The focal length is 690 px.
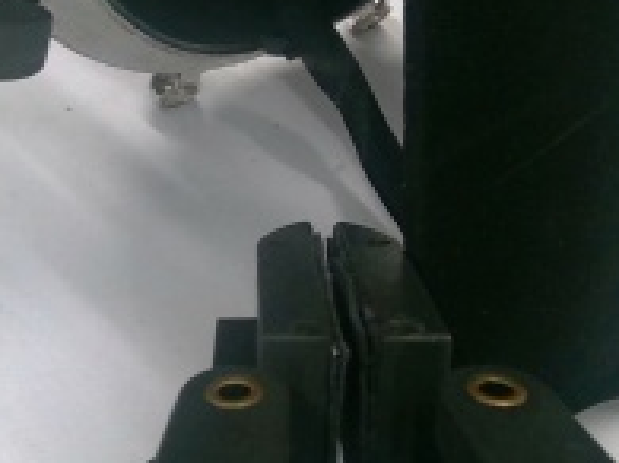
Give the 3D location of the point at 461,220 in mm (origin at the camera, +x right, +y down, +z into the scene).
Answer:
(19, -1, 88)

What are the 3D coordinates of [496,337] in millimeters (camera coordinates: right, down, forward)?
(24, 14, 92)

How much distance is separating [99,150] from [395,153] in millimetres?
71

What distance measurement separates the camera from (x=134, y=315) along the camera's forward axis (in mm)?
141

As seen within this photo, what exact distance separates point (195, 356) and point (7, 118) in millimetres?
83

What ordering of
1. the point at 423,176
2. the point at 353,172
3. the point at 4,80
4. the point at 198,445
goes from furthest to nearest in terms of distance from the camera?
the point at 353,172
the point at 4,80
the point at 423,176
the point at 198,445

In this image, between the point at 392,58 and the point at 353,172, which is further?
the point at 392,58

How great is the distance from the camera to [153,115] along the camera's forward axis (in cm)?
17.3

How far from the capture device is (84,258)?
0.149m

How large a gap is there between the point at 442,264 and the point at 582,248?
20 mm

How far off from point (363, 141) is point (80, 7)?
68mm

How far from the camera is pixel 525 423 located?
0.065 m

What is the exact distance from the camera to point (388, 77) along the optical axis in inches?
7.23

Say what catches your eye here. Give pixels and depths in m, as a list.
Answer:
- black easel strut (553,96): 0.088 m

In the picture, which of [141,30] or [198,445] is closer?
[198,445]

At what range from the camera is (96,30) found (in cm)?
12.3

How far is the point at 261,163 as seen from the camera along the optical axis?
0.165m

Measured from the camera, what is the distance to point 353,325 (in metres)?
0.079
